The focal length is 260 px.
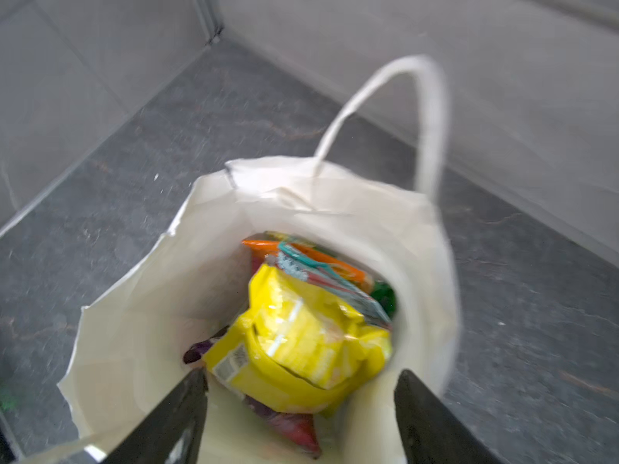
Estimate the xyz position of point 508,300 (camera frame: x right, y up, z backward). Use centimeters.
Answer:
(27.3, -8.8, -36.3)

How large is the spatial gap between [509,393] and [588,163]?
283 millimetres

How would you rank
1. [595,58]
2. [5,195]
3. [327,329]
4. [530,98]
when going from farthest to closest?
[5,195]
[530,98]
[595,58]
[327,329]

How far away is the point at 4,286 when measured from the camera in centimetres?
42.6

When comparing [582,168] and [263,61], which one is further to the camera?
[263,61]

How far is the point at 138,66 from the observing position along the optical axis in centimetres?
56.2

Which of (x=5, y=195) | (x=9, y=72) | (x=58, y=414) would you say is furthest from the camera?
(x=5, y=195)

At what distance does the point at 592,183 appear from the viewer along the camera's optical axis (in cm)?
34.0

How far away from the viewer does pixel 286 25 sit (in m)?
0.498

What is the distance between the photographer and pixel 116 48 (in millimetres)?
514

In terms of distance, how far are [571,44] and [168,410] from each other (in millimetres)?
417

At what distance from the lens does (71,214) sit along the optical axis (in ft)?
1.511

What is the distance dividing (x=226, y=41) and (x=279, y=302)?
23.66 inches

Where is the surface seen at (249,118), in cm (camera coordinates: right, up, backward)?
(-11.5, 20.2, -49.5)

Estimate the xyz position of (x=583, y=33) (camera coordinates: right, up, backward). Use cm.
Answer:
(26.1, 17.6, -25.3)

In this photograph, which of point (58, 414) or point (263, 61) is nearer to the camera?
point (58, 414)

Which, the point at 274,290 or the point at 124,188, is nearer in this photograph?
the point at 274,290

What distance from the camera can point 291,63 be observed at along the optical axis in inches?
21.03

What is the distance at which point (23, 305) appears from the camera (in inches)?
16.27

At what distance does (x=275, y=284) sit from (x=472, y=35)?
0.356 metres

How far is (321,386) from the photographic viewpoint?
19.8cm

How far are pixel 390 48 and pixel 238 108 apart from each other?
0.935 feet

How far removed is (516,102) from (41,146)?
80.8 centimetres
